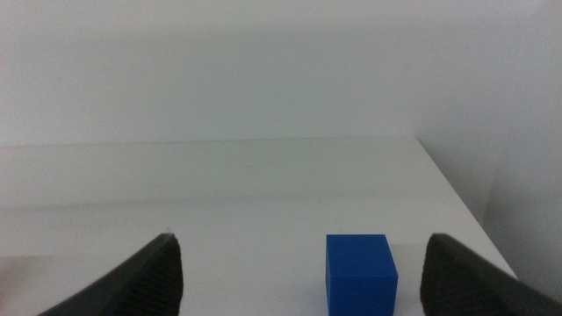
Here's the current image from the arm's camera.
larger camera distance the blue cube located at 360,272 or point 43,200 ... point 43,200
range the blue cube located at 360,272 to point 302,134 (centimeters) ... 37.2
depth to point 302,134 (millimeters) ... 646
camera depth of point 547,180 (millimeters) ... 543
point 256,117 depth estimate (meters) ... 0.632
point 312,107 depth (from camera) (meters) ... 0.625
